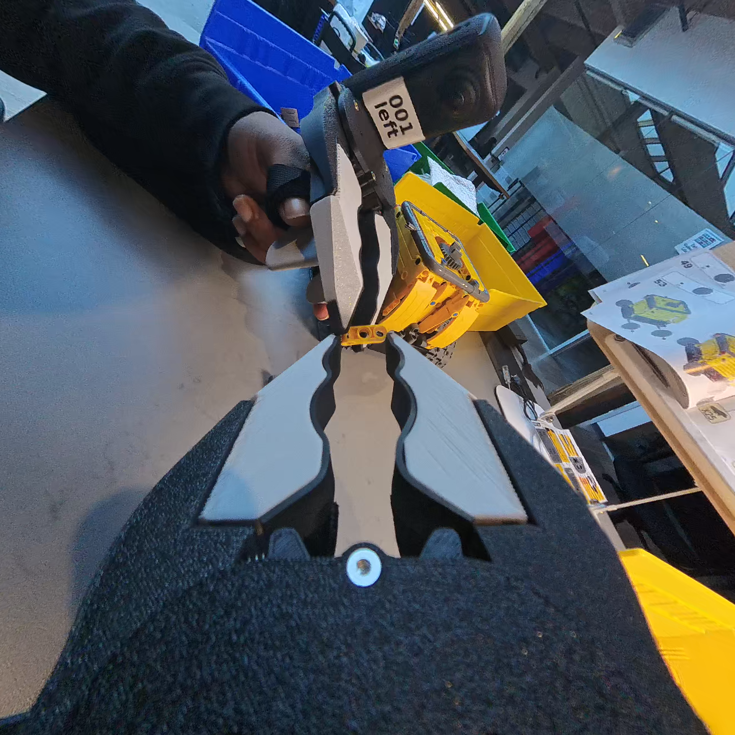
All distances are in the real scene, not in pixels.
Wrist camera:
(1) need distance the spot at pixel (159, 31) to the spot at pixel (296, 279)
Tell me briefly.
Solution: Best guess: 7.4 in.
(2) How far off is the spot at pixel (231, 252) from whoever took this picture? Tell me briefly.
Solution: About 10.6 in from the camera.
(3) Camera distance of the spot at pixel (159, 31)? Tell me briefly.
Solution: The camera is 8.3 in from the spot at pixel (159, 31).
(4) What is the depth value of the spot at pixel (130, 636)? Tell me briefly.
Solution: Looks like 1.8 in.
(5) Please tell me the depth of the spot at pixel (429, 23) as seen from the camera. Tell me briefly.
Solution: Depth: 180.8 in.
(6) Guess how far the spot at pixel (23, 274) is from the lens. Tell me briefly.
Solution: It's 6.5 in away.
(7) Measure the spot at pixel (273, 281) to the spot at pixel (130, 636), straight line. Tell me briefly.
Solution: It's about 10.8 in.
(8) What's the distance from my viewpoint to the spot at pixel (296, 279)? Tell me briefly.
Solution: Roughly 12.2 in from the viewpoint.
